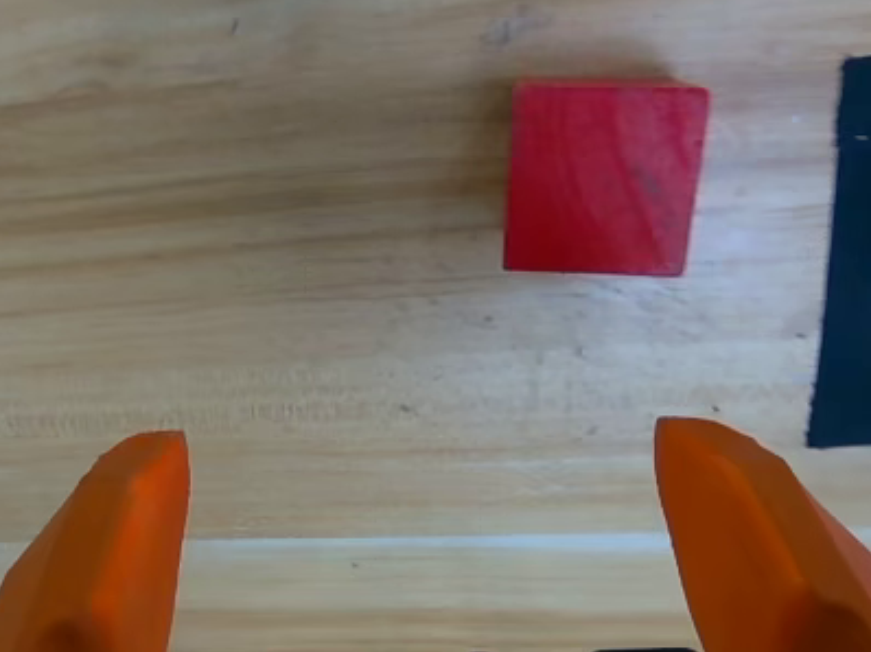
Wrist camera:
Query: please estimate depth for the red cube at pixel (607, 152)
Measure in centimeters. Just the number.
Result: 18.3
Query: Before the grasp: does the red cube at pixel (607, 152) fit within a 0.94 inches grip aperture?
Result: nope
